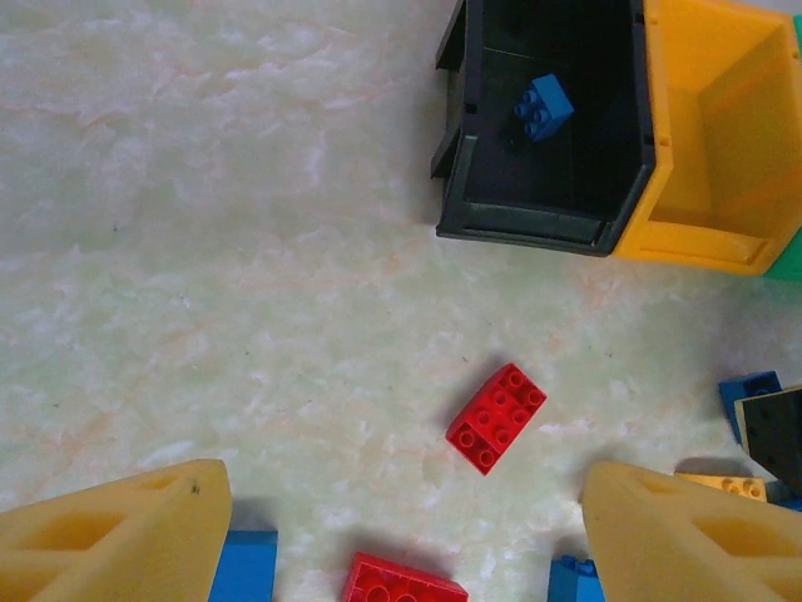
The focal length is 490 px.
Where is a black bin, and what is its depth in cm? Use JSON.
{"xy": [564, 191], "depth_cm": 36.4}
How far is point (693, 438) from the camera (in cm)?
34.2
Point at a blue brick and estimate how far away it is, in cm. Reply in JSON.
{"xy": [574, 582], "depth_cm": 27.6}
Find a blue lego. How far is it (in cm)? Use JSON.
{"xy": [544, 109], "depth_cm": 34.2}
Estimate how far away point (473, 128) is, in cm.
27.2
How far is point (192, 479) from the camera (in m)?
0.079
